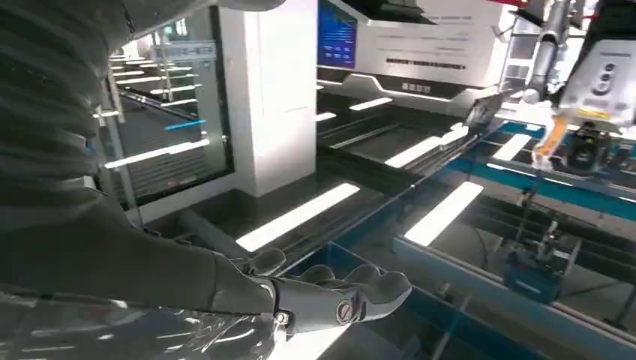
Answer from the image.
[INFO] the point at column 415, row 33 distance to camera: 287.5 in
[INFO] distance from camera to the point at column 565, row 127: 64.1 in
